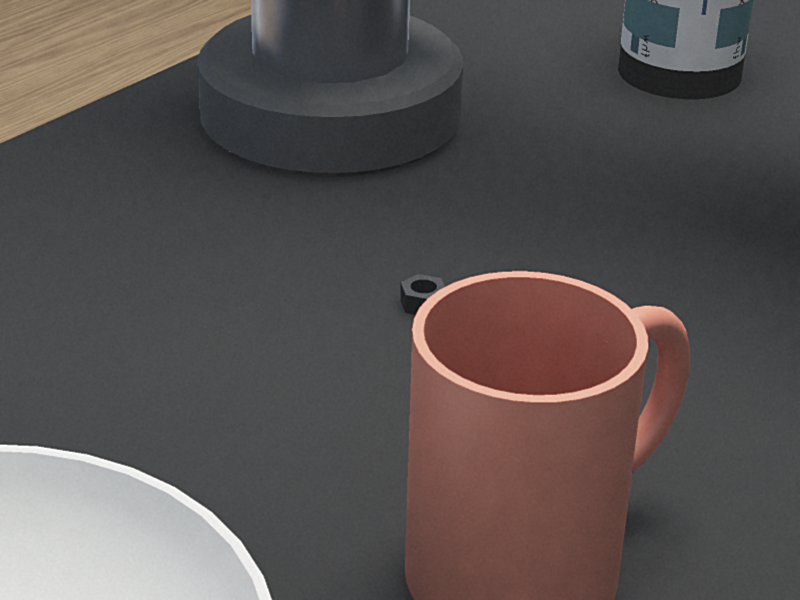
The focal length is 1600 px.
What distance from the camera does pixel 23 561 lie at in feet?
1.544

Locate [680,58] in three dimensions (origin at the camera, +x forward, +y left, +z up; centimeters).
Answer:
(77.1, -13.5, 11.6)

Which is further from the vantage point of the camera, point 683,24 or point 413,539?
point 683,24

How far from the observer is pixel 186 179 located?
0.701 m

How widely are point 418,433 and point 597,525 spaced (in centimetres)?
5.6

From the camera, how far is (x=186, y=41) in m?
3.067

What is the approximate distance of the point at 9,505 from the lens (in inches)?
18.70

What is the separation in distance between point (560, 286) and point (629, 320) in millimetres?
27

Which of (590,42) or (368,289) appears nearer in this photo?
(368,289)

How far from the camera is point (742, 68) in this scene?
79.5 centimetres

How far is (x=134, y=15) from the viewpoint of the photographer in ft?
10.396

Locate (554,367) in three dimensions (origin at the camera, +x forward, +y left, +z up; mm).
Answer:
(485, -47, -20)

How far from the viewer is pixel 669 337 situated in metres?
0.483

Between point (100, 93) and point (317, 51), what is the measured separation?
223.9 centimetres

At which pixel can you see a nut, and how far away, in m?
[418,291], 0.622 m

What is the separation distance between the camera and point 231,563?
0.441m

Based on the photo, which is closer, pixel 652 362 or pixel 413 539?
pixel 413 539

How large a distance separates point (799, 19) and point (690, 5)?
0.141m
